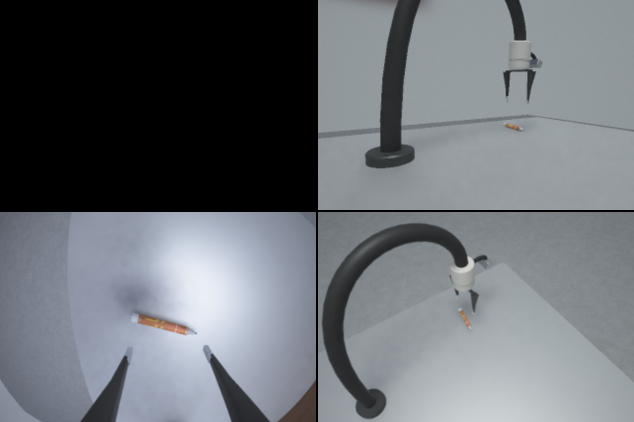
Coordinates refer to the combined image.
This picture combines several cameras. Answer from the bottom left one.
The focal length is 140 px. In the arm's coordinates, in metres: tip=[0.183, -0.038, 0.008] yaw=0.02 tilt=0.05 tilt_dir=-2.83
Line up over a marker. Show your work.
Marker: at (162, 324)
Where the gripper would land: (167, 319)
Gap right in the image ≈ -0.008 m
Gap up in the image ≈ -0.003 m
Image right, in the arm's axes = (cos(yaw), sin(yaw)) = (cos(0.02), sin(0.02)) = (1.000, 0.020)
Image up, in the arm's axes = (-sin(yaw), cos(yaw)) = (-0.020, 1.000)
Move = gap right · image right + gap up · image up = -0.008 · (1.000, 0.020) + (-0.003) · (-0.020, 1.000) = (-0.008, -0.003) m
Goal = tip + move = (0.183, -0.038) + (-0.008, -0.003) = (0.175, -0.041) m
Length of the move = √((-0.008)² + (-0.003)²) = 0.009 m
Lined up to begin with (within 0.02 m)? 0.009 < 0.02, so yes
